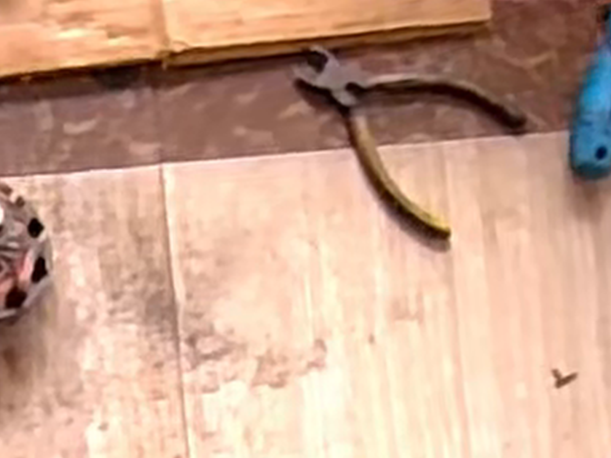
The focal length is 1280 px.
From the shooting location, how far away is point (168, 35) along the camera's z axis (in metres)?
0.655

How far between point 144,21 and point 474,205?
195mm

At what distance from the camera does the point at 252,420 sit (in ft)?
2.160

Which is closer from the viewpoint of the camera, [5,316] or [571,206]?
[5,316]

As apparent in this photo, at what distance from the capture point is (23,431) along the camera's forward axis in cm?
64.6

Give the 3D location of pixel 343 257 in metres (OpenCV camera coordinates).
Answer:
(0.020, 0.015, 0.671)

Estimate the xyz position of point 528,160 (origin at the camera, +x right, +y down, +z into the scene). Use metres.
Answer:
(0.118, -0.036, 0.683)

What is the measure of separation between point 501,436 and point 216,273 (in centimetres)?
17.3

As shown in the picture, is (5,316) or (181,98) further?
(181,98)

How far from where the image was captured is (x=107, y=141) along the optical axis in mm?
662

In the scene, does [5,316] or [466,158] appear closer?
[5,316]

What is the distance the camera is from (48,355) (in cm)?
65.0

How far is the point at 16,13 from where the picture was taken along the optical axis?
2.132 ft

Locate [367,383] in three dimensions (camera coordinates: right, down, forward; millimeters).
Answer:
(33, 81, 668)

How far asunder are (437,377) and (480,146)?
12.5 cm

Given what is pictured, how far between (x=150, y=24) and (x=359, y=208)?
0.465 ft

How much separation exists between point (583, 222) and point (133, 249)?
0.782ft

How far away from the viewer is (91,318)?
655mm

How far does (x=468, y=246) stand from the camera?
2.223 feet

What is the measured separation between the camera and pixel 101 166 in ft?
2.170

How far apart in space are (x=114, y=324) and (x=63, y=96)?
0.391ft
